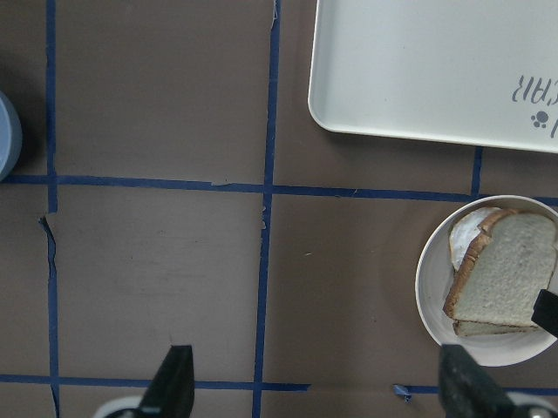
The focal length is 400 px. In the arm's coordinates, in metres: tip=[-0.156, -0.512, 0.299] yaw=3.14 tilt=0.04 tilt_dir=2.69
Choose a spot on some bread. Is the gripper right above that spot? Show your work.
Bread: pixel (508, 263)
Going straight down, the gripper lands at: (282, 227)
Offset right in the picture ≈ 0.255 m
Offset up in the picture ≈ -0.042 m
Picture right, in the arm's axes = (cos(yaw), sin(yaw)) = (cos(3.14), sin(3.14)) = (-1.000, 0.002)
Picture up, in the arm's axes = (-sin(yaw), cos(yaw)) = (-0.002, -1.000)
Move = offset right × picture right + offset up × picture up = 0.255 × (-1.000, 0.002) + (-0.042) × (-0.002, -1.000) = (-0.255, 0.043) m
New position = tip + move = (-0.156, -0.512) + (-0.255, 0.043) = (-0.411, -0.469) m
Length of the move = √((-0.255)² + 0.043²) = 0.259 m
Lined up (within 0.02 m)? 0.259 ≥ 0.02, so no
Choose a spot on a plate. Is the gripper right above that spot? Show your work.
Plate: pixel (506, 348)
Going straight down, the gripper lands at: (282, 227)
Offset right in the picture ≈ 0.267 m
Offset up in the picture ≈ -0.151 m
Picture right, in the arm's axes = (cos(yaw), sin(yaw)) = (cos(3.14), sin(3.14)) = (-1.000, 0.002)
Picture up, in the arm's axes = (-sin(yaw), cos(yaw)) = (-0.002, -1.000)
Move = offset right × picture right + offset up × picture up = 0.267 × (-1.000, 0.002) + (-0.151) × (-0.002, -1.000) = (-0.267, 0.152) m
New position = tip + move = (-0.156, -0.512) + (-0.267, 0.152) = (-0.423, -0.360) m
Length of the move = √((-0.267)² + 0.152²) = 0.307 m
Lined up (within 0.02 m)? 0.307 ≥ 0.02, so no
